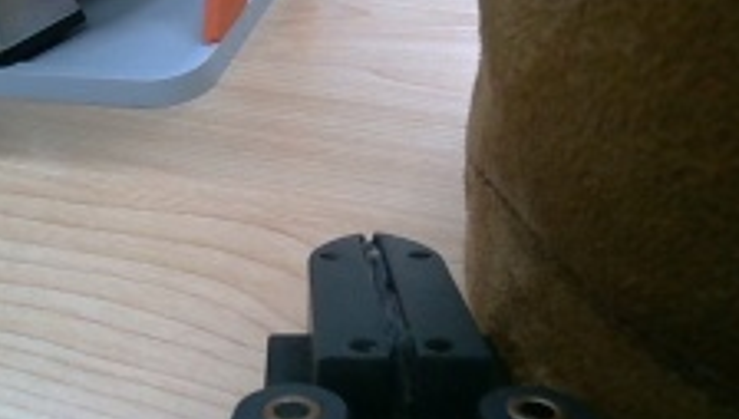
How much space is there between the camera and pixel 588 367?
0.080 meters

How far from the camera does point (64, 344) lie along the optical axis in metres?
0.193

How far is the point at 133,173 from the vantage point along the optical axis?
251 mm

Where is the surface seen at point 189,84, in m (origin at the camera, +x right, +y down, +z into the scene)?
(-0.072, -0.049, 0.282)

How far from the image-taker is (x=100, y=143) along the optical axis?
10.49 inches

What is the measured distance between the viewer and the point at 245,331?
0.638 ft

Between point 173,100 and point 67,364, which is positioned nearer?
point 67,364

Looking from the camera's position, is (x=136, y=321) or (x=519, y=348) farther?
(x=136, y=321)

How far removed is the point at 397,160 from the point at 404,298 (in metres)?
0.161

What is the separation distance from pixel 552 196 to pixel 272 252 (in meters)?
0.139

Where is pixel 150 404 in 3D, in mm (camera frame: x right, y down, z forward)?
(-56, 50, 177)

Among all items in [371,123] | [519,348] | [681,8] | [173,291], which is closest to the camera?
[681,8]

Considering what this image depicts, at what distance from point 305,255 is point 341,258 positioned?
0.356 ft

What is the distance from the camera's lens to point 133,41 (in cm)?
30.8

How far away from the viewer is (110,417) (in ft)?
0.573

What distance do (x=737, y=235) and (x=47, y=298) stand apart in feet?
0.621

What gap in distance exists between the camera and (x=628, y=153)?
7.8cm

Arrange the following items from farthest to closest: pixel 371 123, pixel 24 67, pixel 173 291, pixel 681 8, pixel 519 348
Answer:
pixel 24 67, pixel 371 123, pixel 173 291, pixel 519 348, pixel 681 8

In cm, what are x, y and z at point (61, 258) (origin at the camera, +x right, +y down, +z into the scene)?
(-9.8, 1.6, 21.9)

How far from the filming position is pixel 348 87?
28.7cm

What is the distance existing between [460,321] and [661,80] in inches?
1.34

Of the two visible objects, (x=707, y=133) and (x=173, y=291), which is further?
(x=173, y=291)

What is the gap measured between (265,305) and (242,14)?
162mm
